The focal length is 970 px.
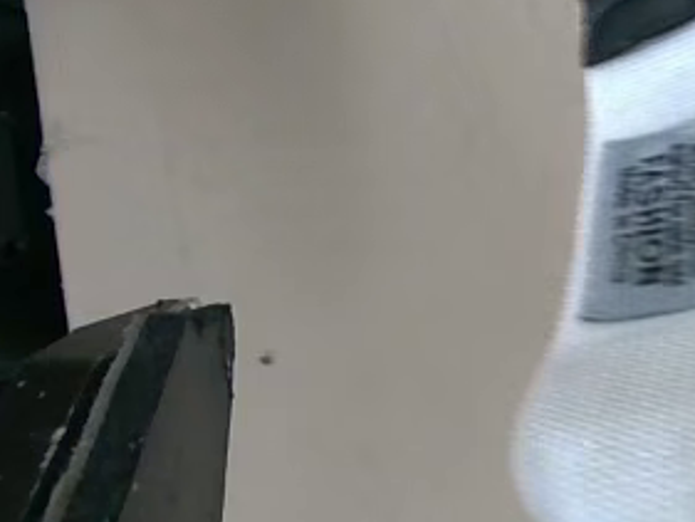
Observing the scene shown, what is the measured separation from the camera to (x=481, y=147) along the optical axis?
0.579ft

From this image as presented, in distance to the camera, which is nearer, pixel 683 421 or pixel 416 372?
pixel 683 421

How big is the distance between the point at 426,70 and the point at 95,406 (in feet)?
0.395

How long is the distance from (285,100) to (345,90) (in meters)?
0.012

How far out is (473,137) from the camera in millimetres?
177

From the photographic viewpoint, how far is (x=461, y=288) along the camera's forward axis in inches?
7.00

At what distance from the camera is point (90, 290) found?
19.8 cm

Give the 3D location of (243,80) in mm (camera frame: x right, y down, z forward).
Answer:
(-20, -36, 192)

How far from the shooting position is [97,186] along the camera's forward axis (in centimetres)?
20.0

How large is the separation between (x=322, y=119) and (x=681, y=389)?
0.091 m

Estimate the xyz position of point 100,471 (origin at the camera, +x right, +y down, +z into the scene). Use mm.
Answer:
(-17, 14, 69)

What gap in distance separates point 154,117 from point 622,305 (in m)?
0.105

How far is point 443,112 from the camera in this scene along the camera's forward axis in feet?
0.587

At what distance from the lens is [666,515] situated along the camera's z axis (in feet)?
0.386

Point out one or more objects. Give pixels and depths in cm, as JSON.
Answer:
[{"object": "loose labelled strap", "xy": [654, 218], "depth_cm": 13.8}]

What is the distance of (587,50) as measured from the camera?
157mm

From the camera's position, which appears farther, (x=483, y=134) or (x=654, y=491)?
(x=483, y=134)

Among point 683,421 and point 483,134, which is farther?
point 483,134
